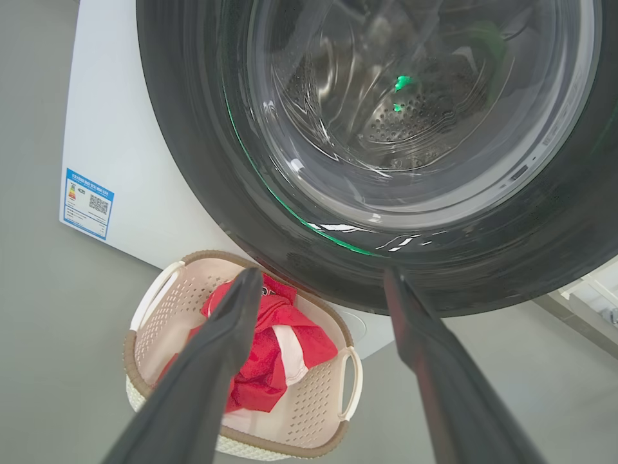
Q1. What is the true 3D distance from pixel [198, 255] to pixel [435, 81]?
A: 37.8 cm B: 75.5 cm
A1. A: 37.8 cm

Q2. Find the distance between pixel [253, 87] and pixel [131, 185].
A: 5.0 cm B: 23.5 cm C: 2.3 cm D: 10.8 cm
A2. B: 23.5 cm

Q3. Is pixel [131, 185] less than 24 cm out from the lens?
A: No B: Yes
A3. A: No

